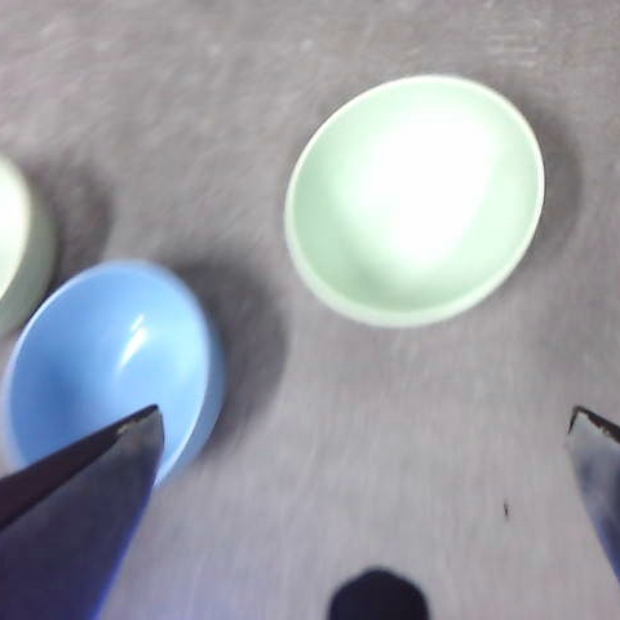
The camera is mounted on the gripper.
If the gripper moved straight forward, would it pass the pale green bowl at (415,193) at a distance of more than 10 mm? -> Yes.
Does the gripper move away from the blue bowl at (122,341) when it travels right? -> Yes.
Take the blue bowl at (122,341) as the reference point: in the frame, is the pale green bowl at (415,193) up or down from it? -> up
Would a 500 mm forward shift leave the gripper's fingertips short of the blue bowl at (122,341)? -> No.
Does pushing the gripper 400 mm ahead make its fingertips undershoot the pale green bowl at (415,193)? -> No.
